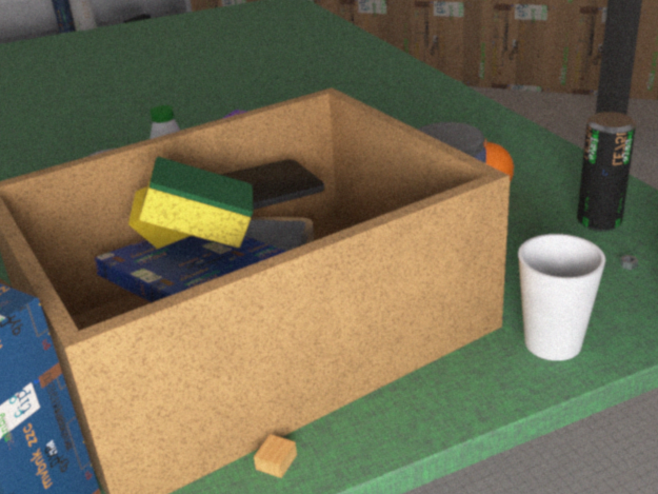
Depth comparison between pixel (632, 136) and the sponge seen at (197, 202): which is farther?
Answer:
pixel (632, 136)
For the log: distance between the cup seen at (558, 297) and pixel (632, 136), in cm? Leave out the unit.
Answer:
27.8
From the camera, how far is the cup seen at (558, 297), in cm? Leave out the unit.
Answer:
68.2
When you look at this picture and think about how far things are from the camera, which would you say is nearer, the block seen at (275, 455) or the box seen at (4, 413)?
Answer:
box
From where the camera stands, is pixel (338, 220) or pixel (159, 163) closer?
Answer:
pixel (159, 163)
